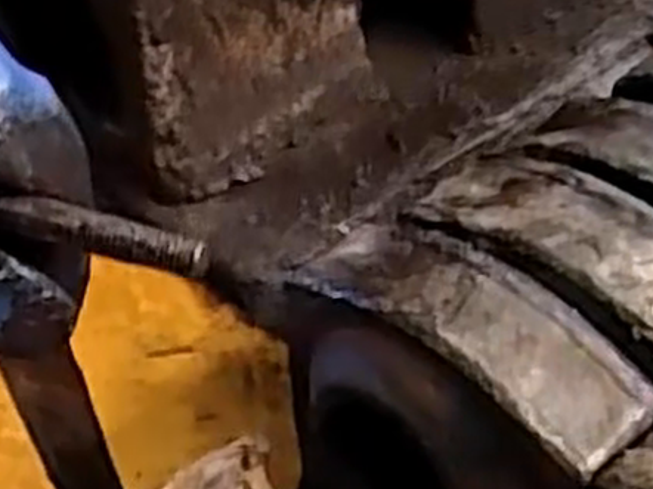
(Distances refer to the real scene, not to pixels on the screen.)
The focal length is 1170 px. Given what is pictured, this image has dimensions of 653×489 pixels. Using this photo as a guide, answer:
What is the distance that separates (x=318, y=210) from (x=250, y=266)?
0.218 feet

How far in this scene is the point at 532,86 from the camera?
32.49 inches

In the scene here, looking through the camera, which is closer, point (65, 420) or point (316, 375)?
point (65, 420)

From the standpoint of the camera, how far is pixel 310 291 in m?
0.504

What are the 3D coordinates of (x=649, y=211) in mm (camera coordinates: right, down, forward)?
(140, -14, 506)

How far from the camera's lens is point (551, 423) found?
0.437 metres

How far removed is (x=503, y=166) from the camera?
0.548 meters

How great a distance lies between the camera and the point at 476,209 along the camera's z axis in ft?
1.719

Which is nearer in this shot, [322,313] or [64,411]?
[64,411]

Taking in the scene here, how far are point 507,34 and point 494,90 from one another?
0.240 ft

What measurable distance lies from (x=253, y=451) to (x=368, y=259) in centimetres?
15.6

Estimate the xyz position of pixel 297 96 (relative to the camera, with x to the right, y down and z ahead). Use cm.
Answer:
(-1.9, -10.0, 80.0)

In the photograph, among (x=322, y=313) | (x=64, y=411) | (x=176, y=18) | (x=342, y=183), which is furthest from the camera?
(x=342, y=183)

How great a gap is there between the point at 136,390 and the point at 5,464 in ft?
0.274

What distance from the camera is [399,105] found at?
835mm

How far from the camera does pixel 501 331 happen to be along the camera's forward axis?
0.462 m

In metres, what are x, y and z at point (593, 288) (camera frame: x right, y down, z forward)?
(0.109, 0.018, 0.476)

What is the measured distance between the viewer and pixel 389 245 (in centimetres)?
51.5

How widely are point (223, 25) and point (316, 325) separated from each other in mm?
284

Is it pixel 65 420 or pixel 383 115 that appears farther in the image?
pixel 383 115

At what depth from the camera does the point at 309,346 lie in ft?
1.683

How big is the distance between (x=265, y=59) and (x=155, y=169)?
100mm

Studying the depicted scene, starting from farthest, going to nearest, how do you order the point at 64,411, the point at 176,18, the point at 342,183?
1. the point at 342,183
2. the point at 176,18
3. the point at 64,411
